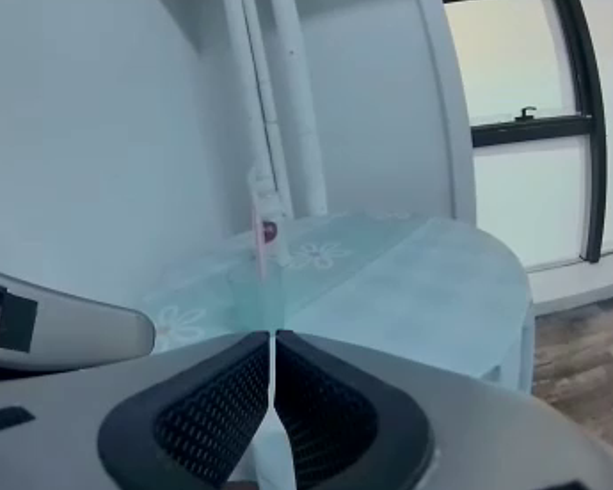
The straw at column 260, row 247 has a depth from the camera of 15.4 in.
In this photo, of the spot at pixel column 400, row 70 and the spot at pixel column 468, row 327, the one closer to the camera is the spot at pixel column 468, row 327.
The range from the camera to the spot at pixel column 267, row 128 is 35.9 in.
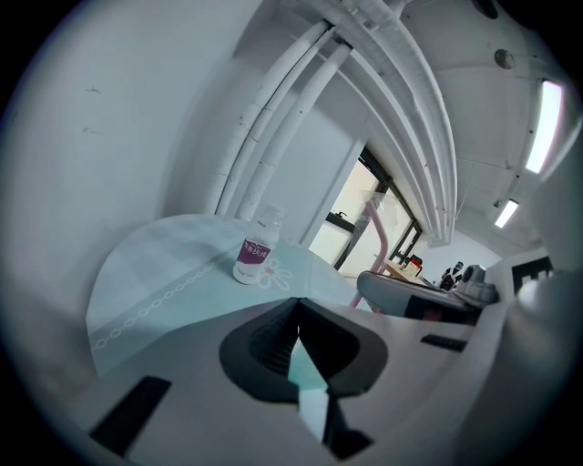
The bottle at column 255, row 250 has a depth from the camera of 10.7 in.
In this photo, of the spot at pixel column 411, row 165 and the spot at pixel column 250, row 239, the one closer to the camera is the spot at pixel column 250, row 239.
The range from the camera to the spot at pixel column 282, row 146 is 22.9 in.
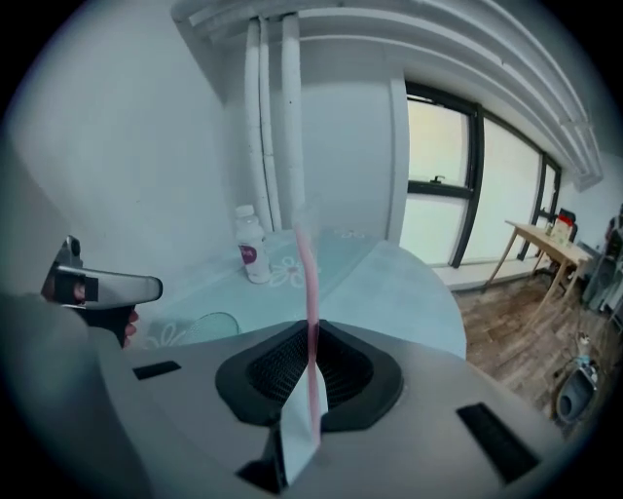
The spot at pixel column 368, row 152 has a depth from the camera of 28.6 in.
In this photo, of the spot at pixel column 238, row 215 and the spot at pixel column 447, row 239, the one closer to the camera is the spot at pixel column 238, row 215.
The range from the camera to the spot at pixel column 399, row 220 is 34.4 in.
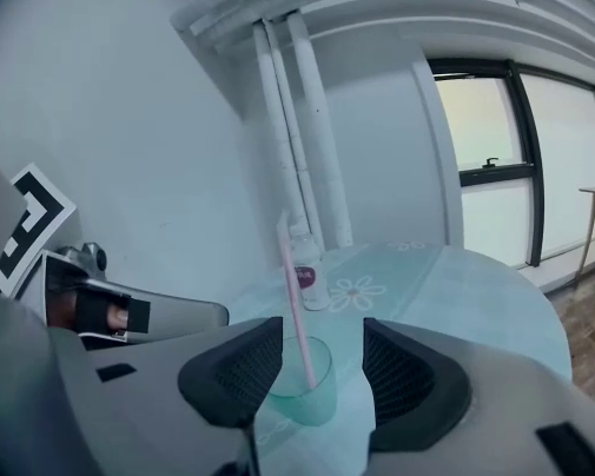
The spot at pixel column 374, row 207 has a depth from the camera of 34.3 in.
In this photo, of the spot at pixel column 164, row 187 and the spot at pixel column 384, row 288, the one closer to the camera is the spot at pixel column 384, row 288.
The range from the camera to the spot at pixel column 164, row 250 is 20.5 in.
